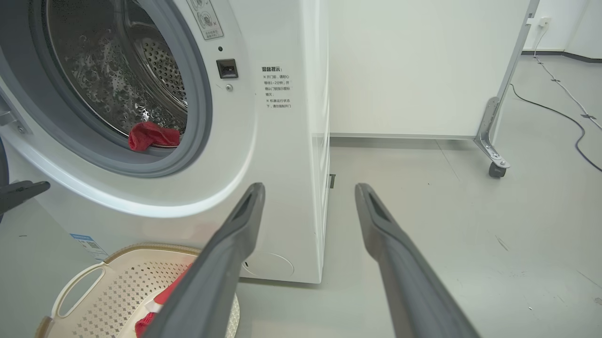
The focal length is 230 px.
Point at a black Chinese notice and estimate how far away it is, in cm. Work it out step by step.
Location: (274, 78)
Edge pixels: (264, 88), (290, 86)
Apparent size = √((290 − 264)² + (88 − 86)²) = 26 px
Physical size ≈ 3.0 cm
Distance = focal length × physical size ÷ apparent size = 230 × 3.0 ÷ 26 = 26.5 cm
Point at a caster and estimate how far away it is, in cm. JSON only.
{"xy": [496, 172], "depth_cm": 74.4}
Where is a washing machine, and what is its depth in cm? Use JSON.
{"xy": [208, 67], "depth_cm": 26.6}
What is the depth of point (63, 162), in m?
0.390
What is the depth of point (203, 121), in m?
0.304
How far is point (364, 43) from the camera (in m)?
0.714
